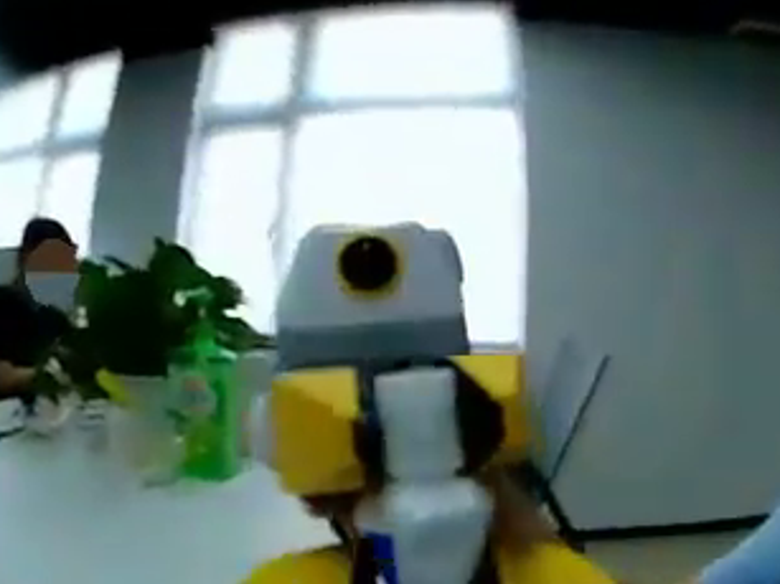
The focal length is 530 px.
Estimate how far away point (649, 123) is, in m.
2.342
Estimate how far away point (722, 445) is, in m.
2.233
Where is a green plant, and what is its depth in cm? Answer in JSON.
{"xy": [148, 328], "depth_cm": 79.7}
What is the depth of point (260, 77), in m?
2.588
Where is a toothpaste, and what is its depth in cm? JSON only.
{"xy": [420, 547], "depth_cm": 9.2}
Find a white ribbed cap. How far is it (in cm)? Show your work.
Location: (415, 425)
Opposite edges: (413, 370), (425, 481)
Apparent span = √((425 − 413)² + (481 − 370)²) = 112 px
True span ≈ 2.0 cm
Distance = focal length × true span ÷ apparent span = 530 × 2.0 ÷ 112 = 9.5 cm
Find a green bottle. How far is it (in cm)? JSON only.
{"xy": [207, 412], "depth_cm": 66.2}
